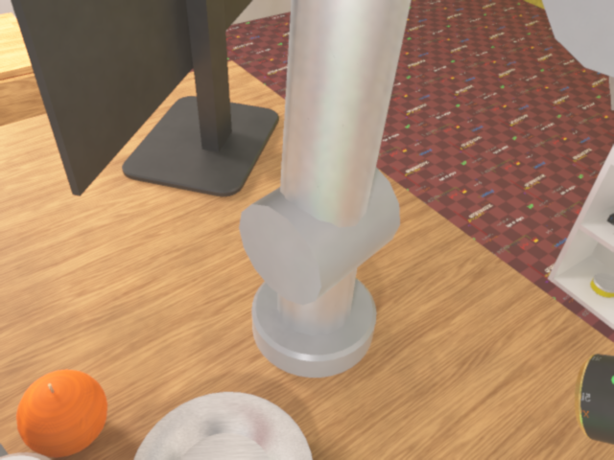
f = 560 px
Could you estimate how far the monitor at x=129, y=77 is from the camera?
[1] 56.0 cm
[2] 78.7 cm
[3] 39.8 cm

1

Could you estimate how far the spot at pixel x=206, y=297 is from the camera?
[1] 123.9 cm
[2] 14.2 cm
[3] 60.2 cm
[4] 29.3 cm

3

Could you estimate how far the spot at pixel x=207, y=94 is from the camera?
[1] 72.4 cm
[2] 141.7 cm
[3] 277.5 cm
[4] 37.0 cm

1

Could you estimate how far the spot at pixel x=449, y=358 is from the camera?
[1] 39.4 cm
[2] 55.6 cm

2

